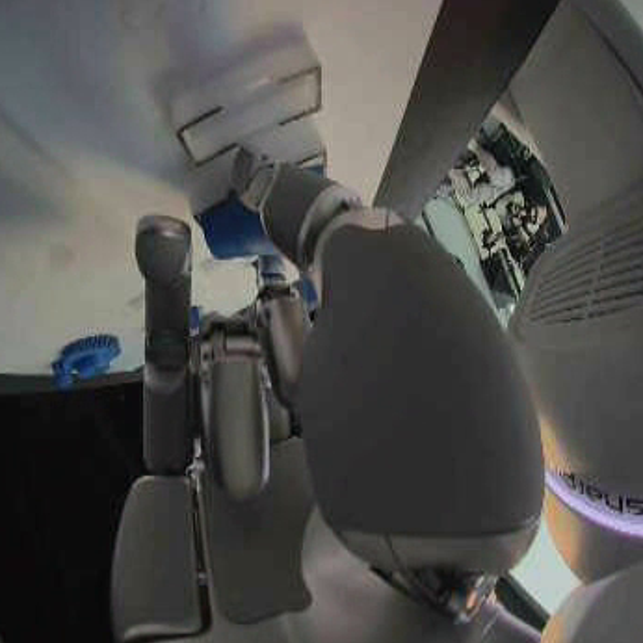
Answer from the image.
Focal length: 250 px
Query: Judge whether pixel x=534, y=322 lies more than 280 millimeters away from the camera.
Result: No.
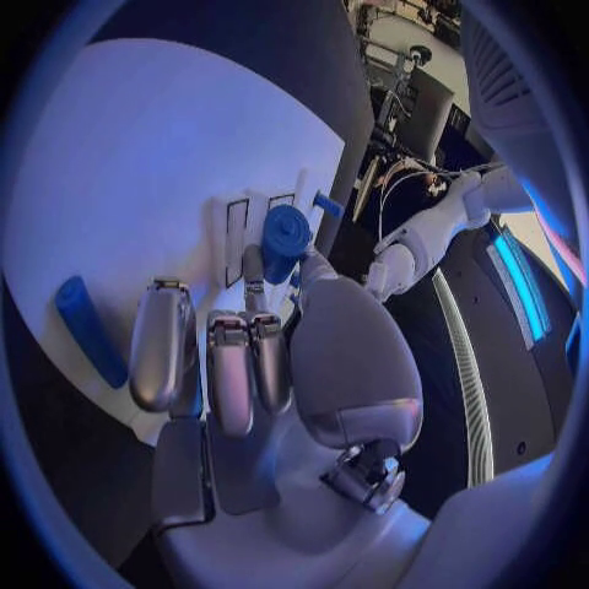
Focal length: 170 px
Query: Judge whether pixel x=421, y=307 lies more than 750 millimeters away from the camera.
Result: Yes.
